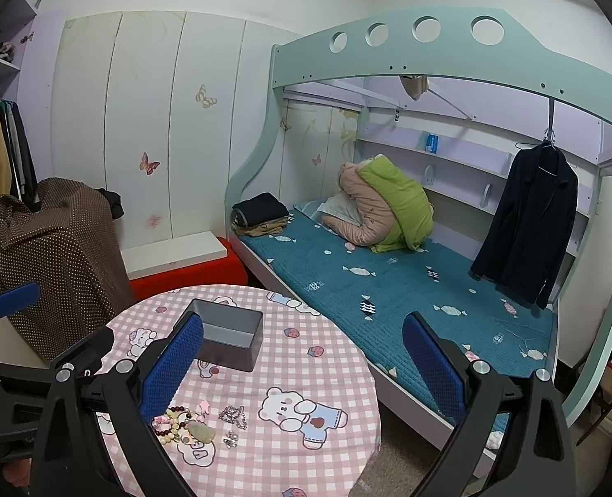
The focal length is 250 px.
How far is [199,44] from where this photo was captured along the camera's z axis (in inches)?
40.22

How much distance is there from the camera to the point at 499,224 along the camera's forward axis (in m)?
1.087

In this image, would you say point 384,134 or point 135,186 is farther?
point 384,134

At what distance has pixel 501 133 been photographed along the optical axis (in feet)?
3.702

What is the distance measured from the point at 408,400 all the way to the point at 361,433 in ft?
1.560

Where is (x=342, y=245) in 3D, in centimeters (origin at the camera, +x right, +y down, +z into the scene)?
(21.7, -2.0, 152.1)

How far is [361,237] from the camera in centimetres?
148.3

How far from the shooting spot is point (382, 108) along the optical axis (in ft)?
5.909

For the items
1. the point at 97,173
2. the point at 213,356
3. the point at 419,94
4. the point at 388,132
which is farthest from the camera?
the point at 388,132

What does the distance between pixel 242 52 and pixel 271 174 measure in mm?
888

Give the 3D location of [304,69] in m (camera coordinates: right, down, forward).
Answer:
(-0.005, -0.968, 1.120)

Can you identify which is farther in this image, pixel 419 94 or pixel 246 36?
pixel 246 36

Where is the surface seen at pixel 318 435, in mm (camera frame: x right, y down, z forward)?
(20, 278, 301)

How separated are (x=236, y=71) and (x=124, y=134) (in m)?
0.771

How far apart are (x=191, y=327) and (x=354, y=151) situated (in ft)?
7.295

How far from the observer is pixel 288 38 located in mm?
1296

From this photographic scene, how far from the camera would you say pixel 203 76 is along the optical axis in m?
1.141

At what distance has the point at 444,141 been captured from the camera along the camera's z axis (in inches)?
58.17

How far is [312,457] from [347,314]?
72.8 centimetres

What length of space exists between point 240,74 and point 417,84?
1.068m

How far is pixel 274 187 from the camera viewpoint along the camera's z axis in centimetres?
177.4

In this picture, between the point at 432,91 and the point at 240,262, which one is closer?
the point at 432,91

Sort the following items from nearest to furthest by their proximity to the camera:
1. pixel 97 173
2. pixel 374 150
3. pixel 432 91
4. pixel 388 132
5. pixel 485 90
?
pixel 432 91
pixel 97 173
pixel 485 90
pixel 388 132
pixel 374 150
